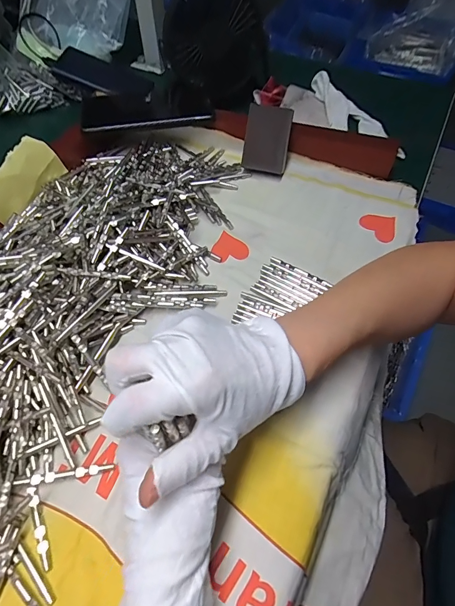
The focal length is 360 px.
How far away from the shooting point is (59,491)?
0.262 metres

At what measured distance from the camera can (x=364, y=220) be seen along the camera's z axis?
1.292ft

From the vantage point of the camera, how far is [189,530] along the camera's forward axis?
0.634 feet

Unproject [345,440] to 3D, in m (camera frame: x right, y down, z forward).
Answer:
(0.091, 0.106, 0.276)

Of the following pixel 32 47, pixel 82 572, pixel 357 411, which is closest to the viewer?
pixel 82 572

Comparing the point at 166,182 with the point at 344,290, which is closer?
the point at 344,290

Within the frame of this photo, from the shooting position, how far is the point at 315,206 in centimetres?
40.4

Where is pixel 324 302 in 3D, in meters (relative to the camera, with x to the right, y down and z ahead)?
(0.072, 0.000, 0.268)

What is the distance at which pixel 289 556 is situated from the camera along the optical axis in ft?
0.776

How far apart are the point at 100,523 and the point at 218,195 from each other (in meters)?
0.338

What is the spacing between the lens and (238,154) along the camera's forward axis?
1.500 ft

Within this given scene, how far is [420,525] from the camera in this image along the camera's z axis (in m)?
0.375

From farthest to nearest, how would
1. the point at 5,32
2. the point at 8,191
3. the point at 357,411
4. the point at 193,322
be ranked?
the point at 5,32 → the point at 8,191 → the point at 357,411 → the point at 193,322

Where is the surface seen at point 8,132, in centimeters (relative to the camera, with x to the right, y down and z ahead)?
(-32.0, -24.9, 52.6)

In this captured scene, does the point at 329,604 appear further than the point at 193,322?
Yes

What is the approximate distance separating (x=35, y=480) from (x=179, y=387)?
16.6 cm

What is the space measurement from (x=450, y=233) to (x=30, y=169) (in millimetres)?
1390

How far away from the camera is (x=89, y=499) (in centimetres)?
25.9

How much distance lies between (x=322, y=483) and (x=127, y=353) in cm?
17.4

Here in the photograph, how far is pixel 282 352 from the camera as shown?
22.5 cm

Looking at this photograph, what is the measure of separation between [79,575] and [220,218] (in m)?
0.331

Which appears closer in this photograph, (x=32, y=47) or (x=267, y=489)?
(x=267, y=489)

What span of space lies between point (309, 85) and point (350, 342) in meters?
0.432
